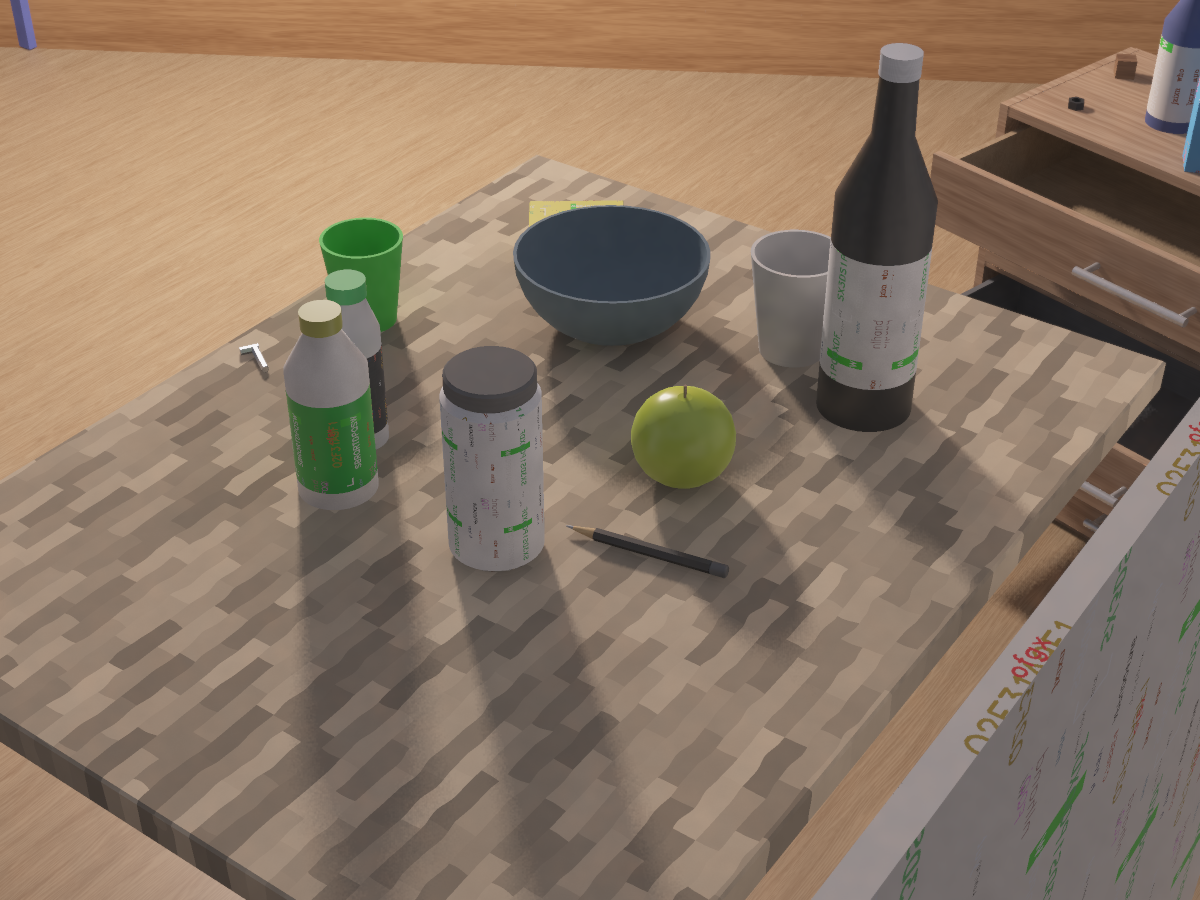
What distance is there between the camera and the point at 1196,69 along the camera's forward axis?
212.4 centimetres

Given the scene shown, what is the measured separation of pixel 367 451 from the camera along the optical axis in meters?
1.283

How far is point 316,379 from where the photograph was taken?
1231 mm

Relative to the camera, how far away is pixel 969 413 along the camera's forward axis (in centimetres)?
139.8

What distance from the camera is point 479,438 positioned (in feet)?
3.815

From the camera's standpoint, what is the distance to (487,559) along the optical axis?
48.18 inches

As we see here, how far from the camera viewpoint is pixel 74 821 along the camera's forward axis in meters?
2.004

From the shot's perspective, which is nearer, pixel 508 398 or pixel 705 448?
pixel 508 398

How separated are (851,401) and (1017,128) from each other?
1.046m

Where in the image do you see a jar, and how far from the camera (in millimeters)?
(493,458), 1172 millimeters

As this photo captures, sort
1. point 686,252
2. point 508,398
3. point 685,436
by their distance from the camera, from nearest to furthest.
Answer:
point 508,398, point 685,436, point 686,252

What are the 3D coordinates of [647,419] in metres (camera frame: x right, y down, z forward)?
(0.035, -0.022, 1.285)

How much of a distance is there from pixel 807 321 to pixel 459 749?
1.653 feet

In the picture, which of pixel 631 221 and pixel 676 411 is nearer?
pixel 676 411

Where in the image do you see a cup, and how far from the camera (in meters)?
(790,296), 1.402 meters

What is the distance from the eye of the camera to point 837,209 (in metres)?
1.293

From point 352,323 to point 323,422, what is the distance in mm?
86

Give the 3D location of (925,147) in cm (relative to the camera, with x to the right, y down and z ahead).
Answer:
(63.2, -58.7, 340.1)

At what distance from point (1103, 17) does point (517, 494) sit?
2.741 metres
